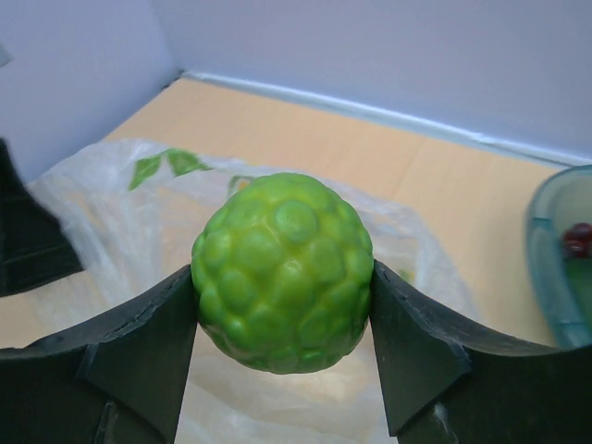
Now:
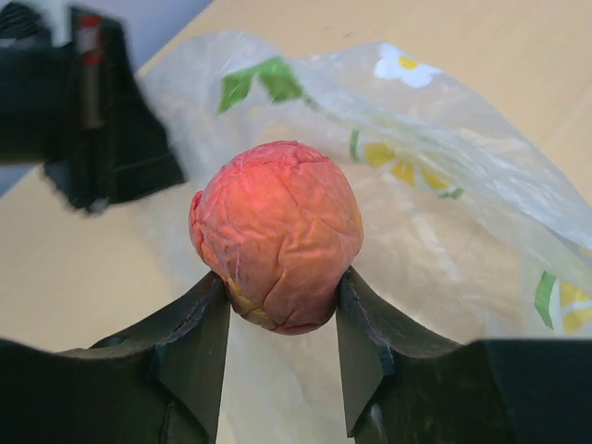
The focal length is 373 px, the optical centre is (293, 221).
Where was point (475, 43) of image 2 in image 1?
[318, 165]
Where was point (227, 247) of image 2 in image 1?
moved
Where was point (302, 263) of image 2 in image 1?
moved
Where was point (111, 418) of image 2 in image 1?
on the gripper
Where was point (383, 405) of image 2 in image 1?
on the gripper
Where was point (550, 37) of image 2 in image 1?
[366, 160]
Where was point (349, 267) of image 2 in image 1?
on the gripper
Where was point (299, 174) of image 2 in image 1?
moved
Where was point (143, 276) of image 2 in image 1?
hidden
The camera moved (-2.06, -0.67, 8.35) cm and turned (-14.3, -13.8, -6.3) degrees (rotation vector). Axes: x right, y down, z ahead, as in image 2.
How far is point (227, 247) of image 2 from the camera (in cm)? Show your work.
Match in image 1: it moved, so can't triangulate
Depth ≈ 11.5 cm
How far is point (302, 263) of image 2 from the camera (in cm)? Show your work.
Match in image 1: it moved, so can't triangulate
Depth ≈ 11.3 cm
